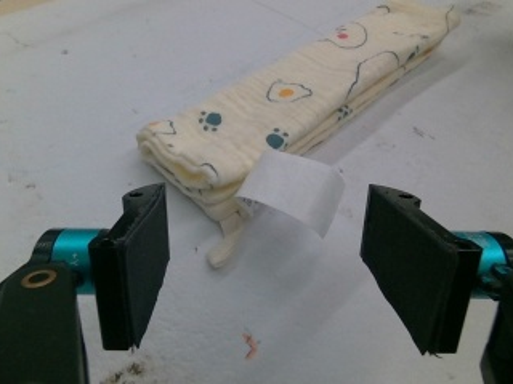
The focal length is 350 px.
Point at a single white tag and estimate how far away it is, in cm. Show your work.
Position in the image: (290, 189)
Edge pixels: (255, 166), (337, 206)
Size in pixels = √((337 − 255)² + (206 − 166)²) = 91 px
Actual size ≈ 4.3 cm
Distance = focal length × actual size / size in pixels = 350 × 4.3 / 91 = 16.5 cm
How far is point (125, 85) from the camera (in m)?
0.264
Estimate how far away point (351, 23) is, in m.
0.300
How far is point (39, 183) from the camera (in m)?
0.203
